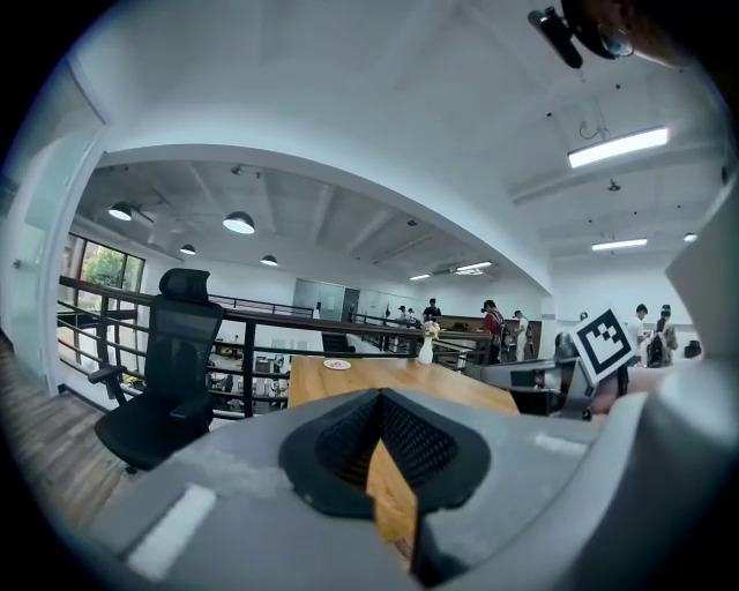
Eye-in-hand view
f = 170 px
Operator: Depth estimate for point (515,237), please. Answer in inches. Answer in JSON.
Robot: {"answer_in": 93.9}
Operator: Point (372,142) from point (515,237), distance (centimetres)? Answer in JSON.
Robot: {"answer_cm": 271.8}
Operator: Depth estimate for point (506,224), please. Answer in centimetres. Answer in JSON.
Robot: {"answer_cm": 225.8}
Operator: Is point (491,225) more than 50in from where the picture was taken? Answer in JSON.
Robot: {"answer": true}
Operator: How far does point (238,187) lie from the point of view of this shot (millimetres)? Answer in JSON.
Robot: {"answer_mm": 3059}
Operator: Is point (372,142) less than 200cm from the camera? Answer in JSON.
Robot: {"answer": true}
